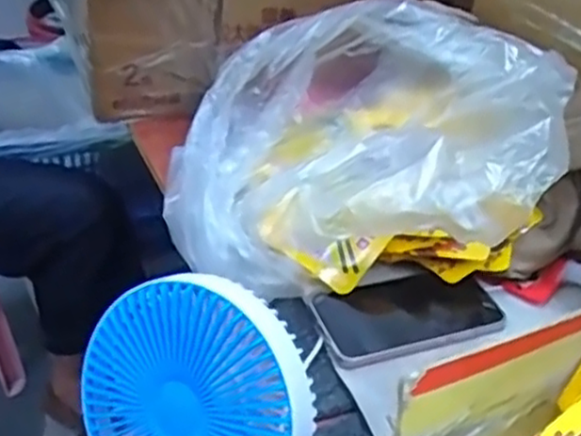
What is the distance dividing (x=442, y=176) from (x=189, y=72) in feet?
1.54

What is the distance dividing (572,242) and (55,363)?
88.0 cm

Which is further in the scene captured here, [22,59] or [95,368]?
[22,59]

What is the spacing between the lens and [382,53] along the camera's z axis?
640 millimetres

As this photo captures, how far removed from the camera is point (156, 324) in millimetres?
490

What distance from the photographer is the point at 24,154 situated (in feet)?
3.61

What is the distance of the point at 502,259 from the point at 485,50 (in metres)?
0.18

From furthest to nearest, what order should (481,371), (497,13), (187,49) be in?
1. (187,49)
2. (497,13)
3. (481,371)

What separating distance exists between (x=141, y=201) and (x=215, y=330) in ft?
2.96

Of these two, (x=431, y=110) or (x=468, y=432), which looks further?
(x=431, y=110)

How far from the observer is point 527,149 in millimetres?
498

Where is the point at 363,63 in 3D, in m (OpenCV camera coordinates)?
(0.065, -0.138, 0.644)

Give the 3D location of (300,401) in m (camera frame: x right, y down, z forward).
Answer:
(0.006, 0.113, 0.447)

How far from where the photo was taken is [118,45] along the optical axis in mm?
875

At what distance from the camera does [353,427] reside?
1.720 ft

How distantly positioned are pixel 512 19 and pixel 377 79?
181mm

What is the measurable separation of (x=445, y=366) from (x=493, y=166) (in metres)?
0.14

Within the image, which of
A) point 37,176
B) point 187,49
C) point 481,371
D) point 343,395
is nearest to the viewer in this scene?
point 481,371

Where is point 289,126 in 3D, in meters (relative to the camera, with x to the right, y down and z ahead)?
(-0.001, -0.083, 0.657)

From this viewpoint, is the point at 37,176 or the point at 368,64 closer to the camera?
the point at 368,64

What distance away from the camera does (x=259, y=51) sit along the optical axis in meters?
0.60

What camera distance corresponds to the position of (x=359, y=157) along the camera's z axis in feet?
1.88

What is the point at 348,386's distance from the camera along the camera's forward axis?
1.816ft
